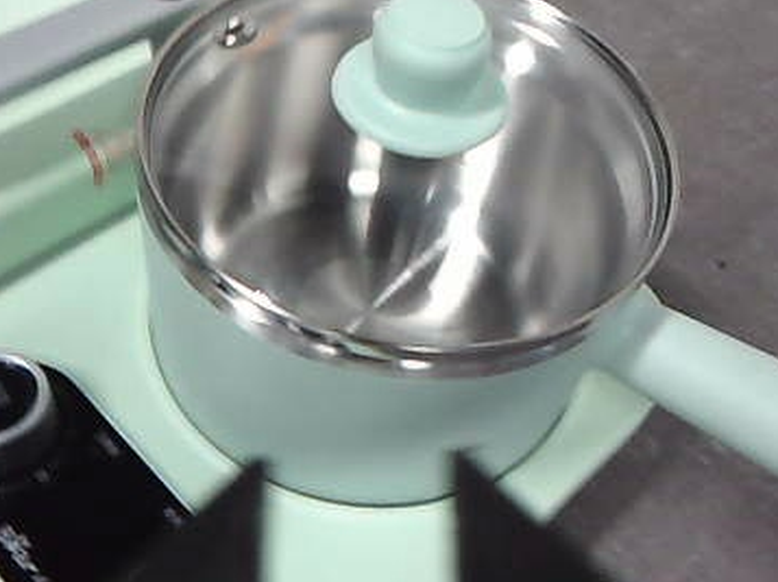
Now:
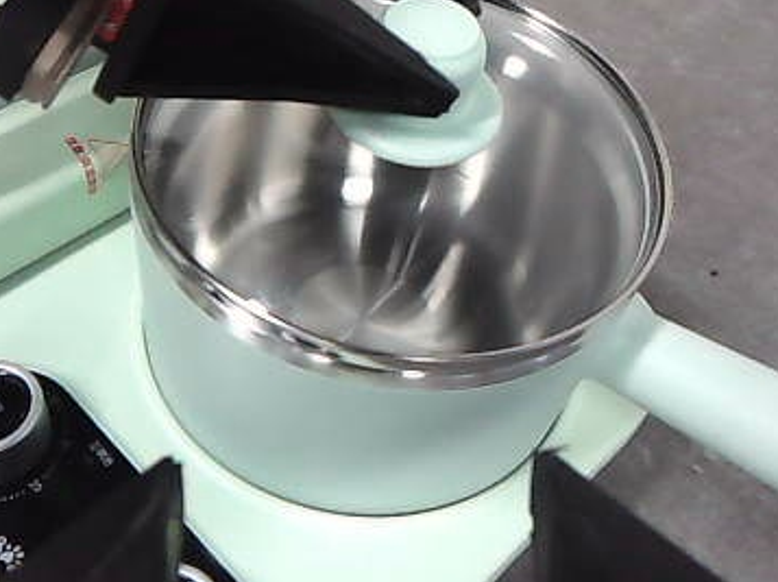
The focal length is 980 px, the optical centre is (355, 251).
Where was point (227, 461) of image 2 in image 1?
[233, 451]
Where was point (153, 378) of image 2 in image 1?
[159, 369]
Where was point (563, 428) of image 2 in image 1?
[569, 419]
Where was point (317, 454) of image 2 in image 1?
[322, 444]
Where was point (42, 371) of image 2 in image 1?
[48, 362]
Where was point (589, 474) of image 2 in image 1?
[595, 465]
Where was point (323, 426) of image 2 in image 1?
[328, 416]
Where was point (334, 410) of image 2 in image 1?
[339, 400]
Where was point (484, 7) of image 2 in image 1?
out of view
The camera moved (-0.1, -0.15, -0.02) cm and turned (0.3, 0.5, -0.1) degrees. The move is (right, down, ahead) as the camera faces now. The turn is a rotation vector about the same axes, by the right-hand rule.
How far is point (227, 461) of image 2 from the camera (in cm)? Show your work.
Match in image 1: (233, 451)
Lens distortion: small
With the camera's turn undone = (233, 451) rotated by (-0.3, -0.5, 0.1) degrees = (224, 456)
Shift in y = 456 - 461 = -5 px, too small to triangulate
Estimated depth: about 30.8 cm
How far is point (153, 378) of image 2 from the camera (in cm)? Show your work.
Match in image 1: (159, 369)
Lens distortion: small
With the camera's turn undone = (159, 369) rotated by (-0.3, -0.5, 0.1) degrees = (150, 374)
Shift in y = 374 - 378 = -4 px, too small to triangulate
Estimated depth: about 33.2 cm
